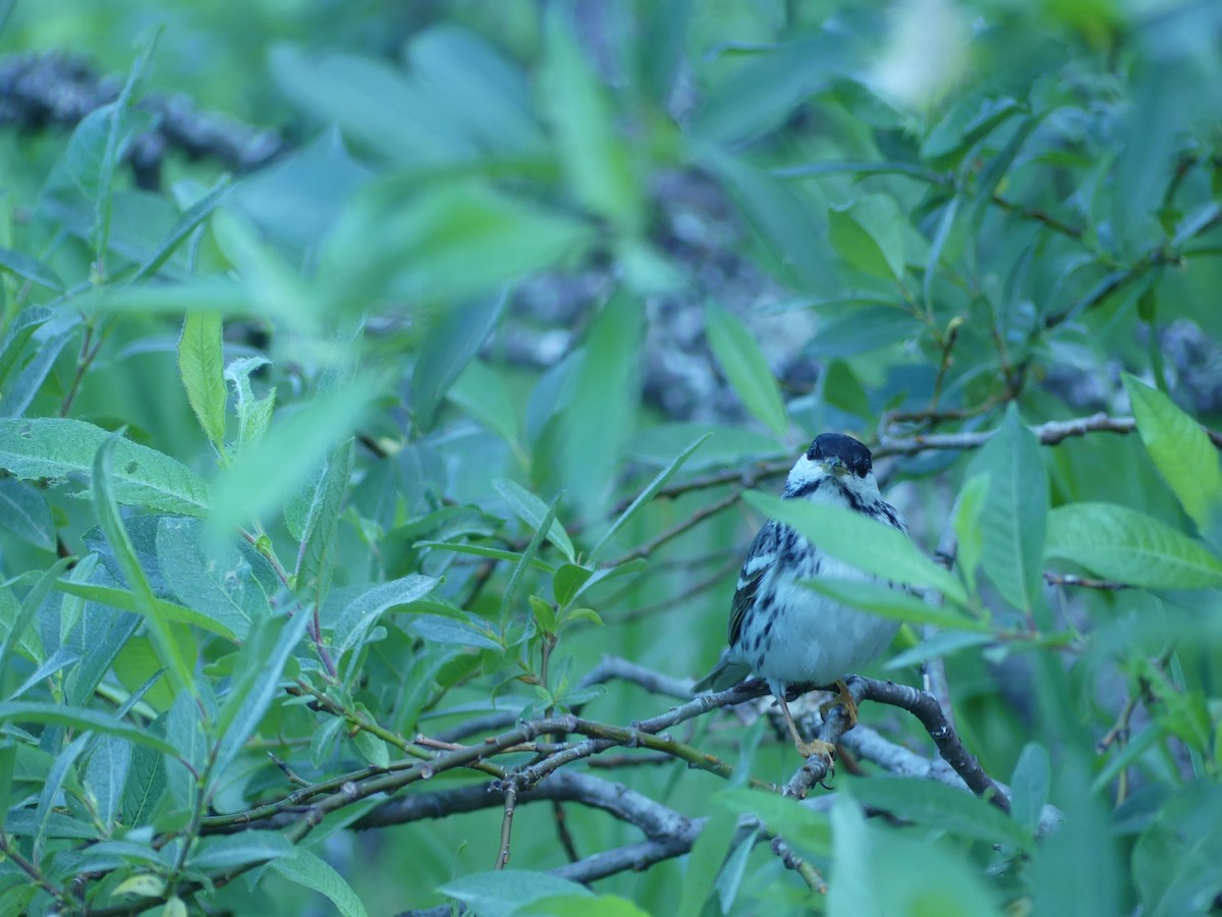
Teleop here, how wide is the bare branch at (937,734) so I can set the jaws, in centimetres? 0.6 centimetres
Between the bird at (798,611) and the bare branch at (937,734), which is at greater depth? The bird
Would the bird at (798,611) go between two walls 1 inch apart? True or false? False
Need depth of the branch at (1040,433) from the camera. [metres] 0.519 metres
